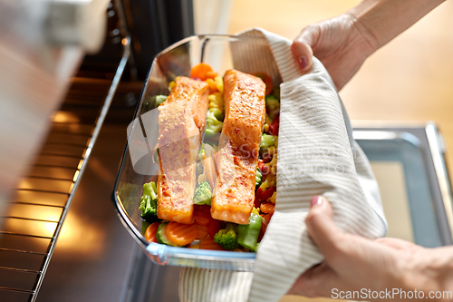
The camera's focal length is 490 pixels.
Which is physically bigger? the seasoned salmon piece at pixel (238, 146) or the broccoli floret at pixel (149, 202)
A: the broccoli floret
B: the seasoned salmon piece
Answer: B: the seasoned salmon piece
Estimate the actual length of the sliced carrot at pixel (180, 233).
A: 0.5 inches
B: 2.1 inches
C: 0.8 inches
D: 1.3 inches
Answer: D: 1.3 inches
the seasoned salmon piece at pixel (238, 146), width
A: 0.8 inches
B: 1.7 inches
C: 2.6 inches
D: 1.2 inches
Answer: B: 1.7 inches
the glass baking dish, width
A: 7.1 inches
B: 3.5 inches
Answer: A: 7.1 inches
